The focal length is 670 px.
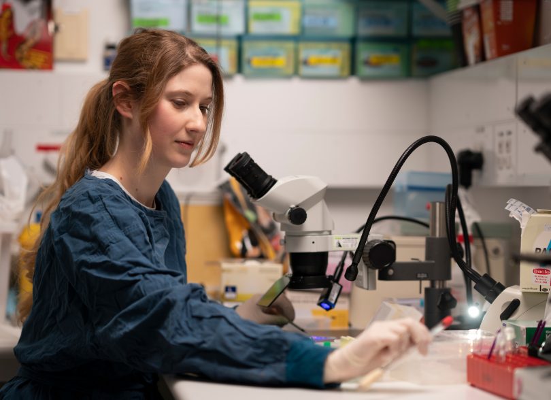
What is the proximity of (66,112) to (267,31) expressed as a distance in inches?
40.6

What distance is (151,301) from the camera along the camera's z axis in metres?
1.21

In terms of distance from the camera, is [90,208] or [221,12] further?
[221,12]

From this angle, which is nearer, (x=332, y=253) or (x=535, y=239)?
(x=535, y=239)

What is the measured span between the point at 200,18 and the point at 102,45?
0.51 metres

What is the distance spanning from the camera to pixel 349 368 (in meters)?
1.16

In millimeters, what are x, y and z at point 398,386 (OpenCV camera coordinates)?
(228, 345, 1234)

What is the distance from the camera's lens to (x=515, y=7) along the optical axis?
2498mm

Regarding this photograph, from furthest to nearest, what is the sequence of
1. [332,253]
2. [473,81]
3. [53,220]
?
[473,81] > [332,253] > [53,220]

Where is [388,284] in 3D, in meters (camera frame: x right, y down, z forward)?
(0.37, 0.28, 2.20)

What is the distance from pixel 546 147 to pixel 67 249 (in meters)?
0.90

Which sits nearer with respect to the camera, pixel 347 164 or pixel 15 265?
pixel 15 265

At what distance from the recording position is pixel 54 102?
3156mm

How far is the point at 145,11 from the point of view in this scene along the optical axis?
3.15m

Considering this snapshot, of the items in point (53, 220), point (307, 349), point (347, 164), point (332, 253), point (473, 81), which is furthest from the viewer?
point (347, 164)

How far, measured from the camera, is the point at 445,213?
1684 mm

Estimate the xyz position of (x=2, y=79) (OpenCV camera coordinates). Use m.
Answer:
(-1.28, -0.57, 3.12)

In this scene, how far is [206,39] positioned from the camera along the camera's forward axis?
319 cm

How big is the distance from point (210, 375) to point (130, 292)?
8.3 inches

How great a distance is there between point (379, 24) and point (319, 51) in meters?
0.32

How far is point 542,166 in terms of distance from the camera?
225 centimetres

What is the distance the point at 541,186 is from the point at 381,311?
104 centimetres

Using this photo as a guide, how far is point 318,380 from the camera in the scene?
1.17 m
